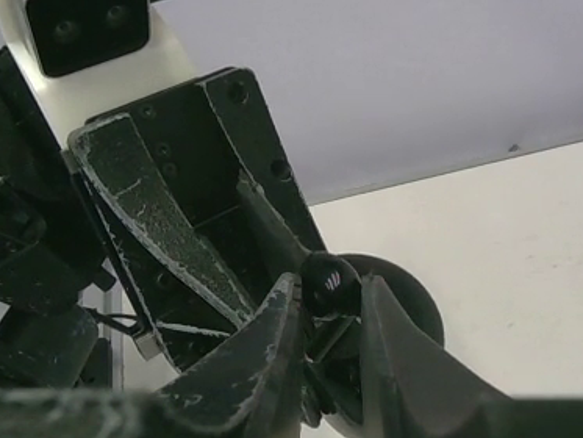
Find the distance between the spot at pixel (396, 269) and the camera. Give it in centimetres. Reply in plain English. The camera is separated from the spot at pixel (396, 269) by 18.0 centimetres.
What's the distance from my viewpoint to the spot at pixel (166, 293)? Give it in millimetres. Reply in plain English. The distance from the camera to the spot at pixel (166, 293) is 229 millimetres.
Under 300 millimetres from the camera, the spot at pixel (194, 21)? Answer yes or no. No.
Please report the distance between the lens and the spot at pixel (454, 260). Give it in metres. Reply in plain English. The spot at pixel (454, 260) has a depth from the camera of 0.615 metres.
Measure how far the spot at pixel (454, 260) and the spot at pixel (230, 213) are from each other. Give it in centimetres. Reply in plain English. Measured in 3D, the distance from the spot at pixel (454, 260) to the spot at pixel (230, 213) is 42.1 centimetres.
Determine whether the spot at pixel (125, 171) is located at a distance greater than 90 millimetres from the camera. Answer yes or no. Yes.
